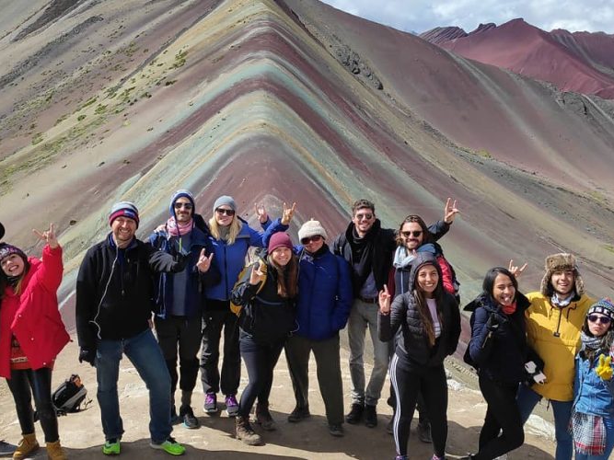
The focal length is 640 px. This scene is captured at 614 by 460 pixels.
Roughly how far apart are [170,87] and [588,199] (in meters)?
19.7

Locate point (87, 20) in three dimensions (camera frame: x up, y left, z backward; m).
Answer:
(10.50, 10.99, -31.63)

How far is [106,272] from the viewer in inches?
157

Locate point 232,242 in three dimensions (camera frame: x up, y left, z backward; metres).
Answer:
(-0.09, 0.57, -4.83)

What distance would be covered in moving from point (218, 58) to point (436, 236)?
13.5m

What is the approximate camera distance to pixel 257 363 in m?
4.55

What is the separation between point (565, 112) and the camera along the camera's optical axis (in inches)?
1622

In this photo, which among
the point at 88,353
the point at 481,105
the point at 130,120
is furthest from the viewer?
the point at 481,105

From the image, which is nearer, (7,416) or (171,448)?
(171,448)

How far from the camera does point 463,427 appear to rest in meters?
5.41

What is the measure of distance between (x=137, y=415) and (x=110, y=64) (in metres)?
22.0

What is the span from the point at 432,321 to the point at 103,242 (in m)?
2.18

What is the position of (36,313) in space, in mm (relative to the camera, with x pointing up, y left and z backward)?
(-527, 1712, -3983)

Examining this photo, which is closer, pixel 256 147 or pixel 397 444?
pixel 397 444

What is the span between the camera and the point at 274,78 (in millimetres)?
14379

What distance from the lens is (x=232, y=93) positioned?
13.9 m

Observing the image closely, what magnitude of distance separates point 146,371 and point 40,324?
74cm

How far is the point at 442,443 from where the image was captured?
4.28m

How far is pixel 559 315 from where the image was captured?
409cm

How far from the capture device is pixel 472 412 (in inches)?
228

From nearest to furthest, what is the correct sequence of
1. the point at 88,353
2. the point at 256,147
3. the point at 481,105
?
the point at 88,353
the point at 256,147
the point at 481,105

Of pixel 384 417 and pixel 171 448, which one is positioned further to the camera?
pixel 384 417

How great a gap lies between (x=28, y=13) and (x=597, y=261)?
35.7 meters
